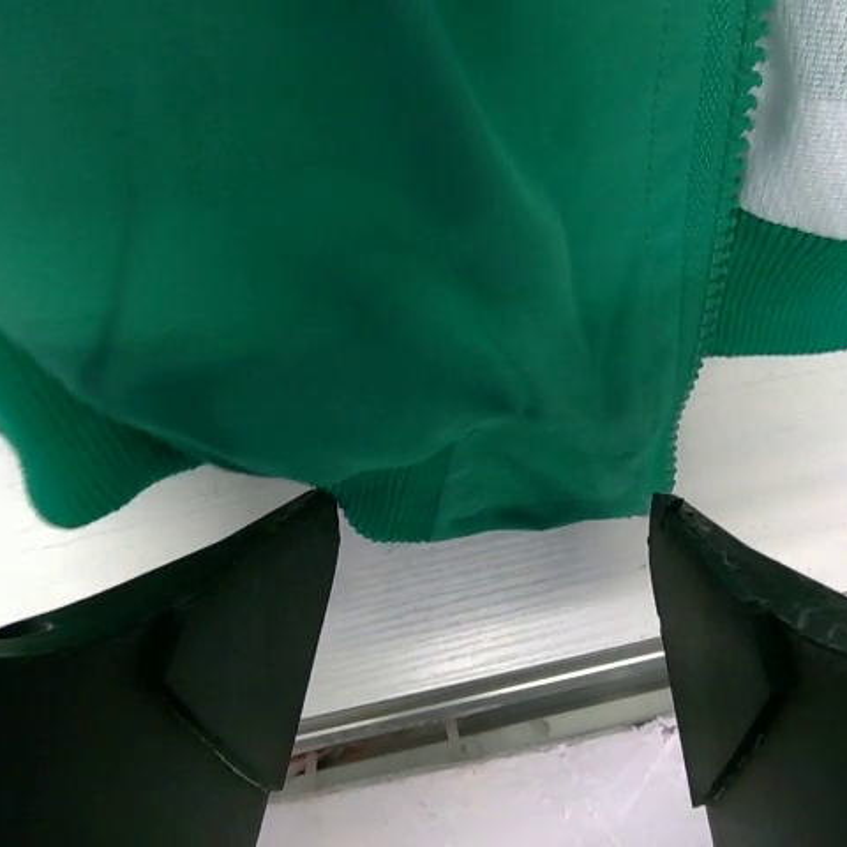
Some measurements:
**Question:** Give me the side offset to the zipper teeth, measured from the fingertips. In millimetres, please. Answer in JSON. Count right as positive.
**Answer:** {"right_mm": 39}

**Question:** From the tips of the fingers, how far forward along the approach axis is the zipper teeth, in millimetres? Answer in JSON.
**Answer:** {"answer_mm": 20}

